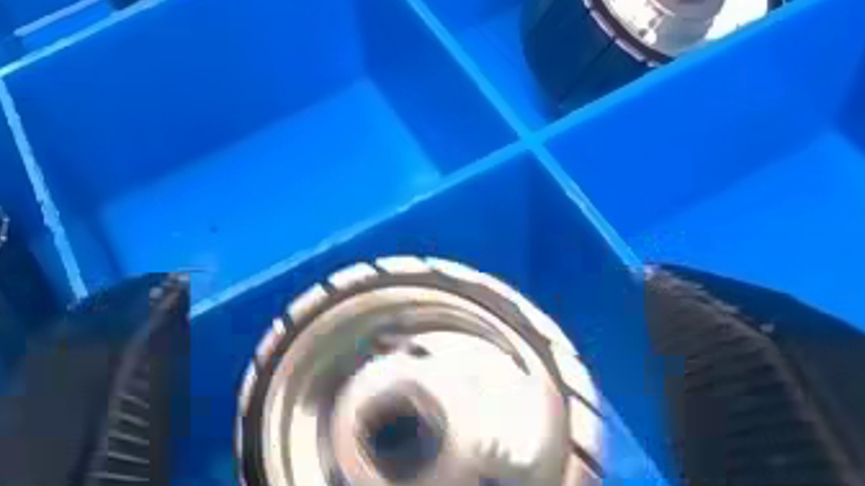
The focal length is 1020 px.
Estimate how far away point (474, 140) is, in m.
0.14
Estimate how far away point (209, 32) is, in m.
0.15
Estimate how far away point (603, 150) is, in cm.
13.4
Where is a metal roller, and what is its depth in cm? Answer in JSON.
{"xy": [420, 435], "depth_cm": 10.9}
